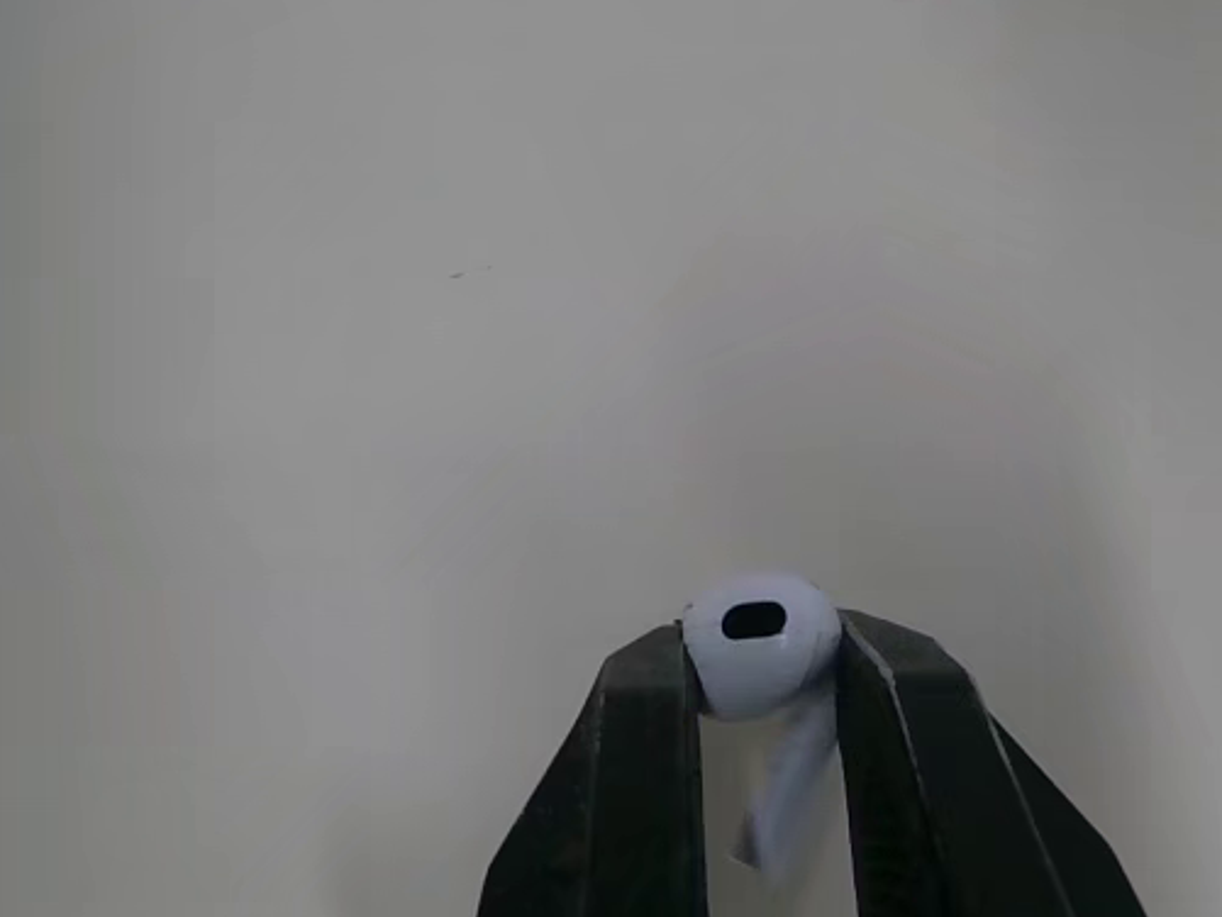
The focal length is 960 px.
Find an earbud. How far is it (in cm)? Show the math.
Position in the image: (762, 635)
Endpoints: (743, 577), (787, 704)
Size in the image = √((787 - 743)² + (704 - 577)²) = 134 px
Physical size ≈ 1.3 cm
Depth = focal length · physical size / size in the image = 960 · 1.3 / 134 = 9.3 cm
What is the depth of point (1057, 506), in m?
0.12
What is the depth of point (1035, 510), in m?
0.12
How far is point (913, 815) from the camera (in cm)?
6.8
